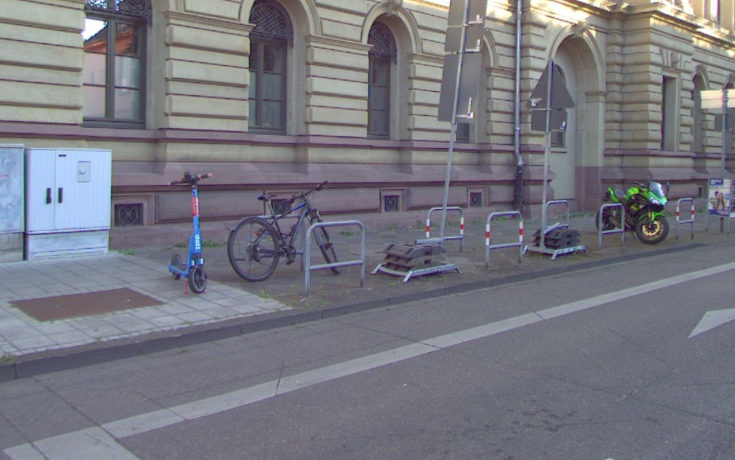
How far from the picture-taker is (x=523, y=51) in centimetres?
1734

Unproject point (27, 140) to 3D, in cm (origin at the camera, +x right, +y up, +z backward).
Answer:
(-463, 115, -875)

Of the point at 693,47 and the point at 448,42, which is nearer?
the point at 448,42

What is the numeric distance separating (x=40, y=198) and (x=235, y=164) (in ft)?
11.7

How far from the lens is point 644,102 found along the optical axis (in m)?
20.4

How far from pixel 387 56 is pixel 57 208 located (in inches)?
329

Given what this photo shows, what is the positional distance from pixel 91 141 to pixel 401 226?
6.53m

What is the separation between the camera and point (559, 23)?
716 inches

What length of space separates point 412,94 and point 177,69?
5893mm

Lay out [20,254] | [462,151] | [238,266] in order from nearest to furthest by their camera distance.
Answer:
[238,266]
[20,254]
[462,151]

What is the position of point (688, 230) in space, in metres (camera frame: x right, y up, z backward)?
(7.15, 0.04, -16.35)

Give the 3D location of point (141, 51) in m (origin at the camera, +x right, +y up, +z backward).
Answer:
(-3.68, 2.79, -10.54)

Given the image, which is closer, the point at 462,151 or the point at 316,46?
the point at 316,46

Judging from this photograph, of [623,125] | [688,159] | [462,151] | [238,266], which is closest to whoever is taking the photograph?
[238,266]

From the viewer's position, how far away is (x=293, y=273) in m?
8.36

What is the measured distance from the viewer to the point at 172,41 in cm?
1028

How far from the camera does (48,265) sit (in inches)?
316

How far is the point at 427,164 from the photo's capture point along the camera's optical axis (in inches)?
591

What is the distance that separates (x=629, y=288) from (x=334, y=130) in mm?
6245

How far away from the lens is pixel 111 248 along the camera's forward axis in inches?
376

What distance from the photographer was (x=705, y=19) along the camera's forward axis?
21.9m

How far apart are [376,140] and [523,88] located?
5166 mm

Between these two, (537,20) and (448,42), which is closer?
(448,42)
